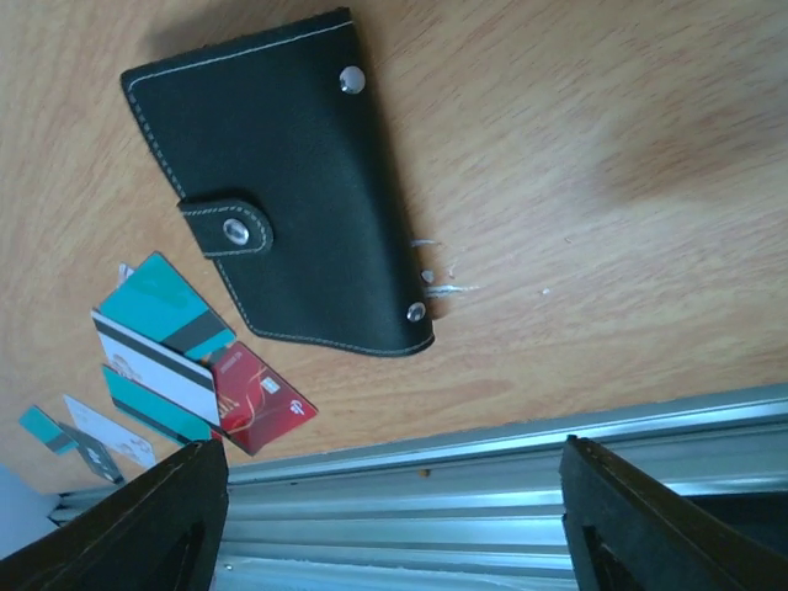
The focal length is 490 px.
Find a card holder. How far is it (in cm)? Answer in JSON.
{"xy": [261, 128], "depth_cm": 13.4}
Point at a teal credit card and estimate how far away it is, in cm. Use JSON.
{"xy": [154, 302], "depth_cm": 24.1}
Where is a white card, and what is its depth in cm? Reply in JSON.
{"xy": [89, 421], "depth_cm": 39.3}
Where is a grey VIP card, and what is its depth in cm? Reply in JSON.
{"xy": [91, 448], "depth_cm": 43.4}
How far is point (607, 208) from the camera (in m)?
0.126
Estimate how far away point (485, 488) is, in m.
0.222
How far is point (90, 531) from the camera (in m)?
0.060
